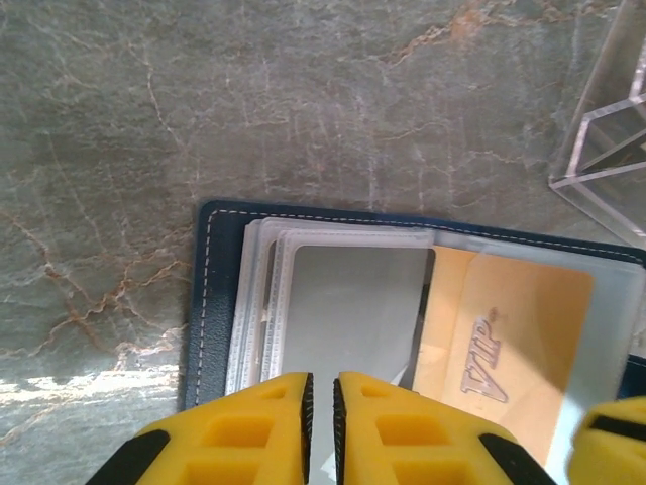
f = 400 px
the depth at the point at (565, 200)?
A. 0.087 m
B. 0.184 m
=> B.
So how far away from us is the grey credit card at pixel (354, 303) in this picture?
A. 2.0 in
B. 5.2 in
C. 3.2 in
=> B.
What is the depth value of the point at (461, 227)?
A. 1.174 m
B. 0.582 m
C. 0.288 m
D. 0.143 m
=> D.
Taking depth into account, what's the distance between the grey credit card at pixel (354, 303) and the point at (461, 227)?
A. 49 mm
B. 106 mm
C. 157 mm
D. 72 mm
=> A.
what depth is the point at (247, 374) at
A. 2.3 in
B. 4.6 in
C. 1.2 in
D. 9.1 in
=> B.
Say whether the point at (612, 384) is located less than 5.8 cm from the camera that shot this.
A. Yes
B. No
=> B.
